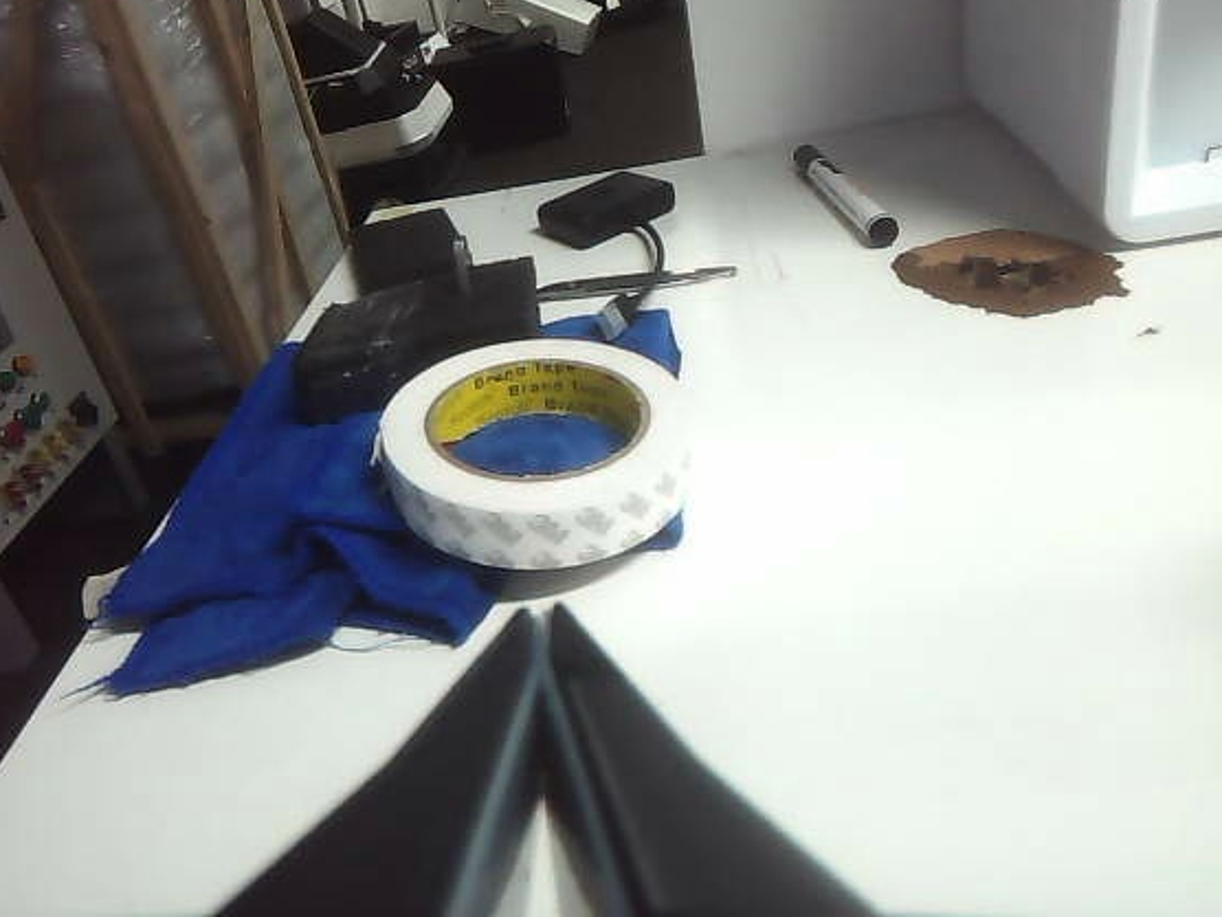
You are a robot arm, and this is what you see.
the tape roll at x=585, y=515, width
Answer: ~10.6 centimetres
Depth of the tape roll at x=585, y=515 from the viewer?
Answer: ~32.5 centimetres
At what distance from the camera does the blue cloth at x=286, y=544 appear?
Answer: ~38.7 centimetres
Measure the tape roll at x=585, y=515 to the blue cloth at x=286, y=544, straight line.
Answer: ~13.0 centimetres
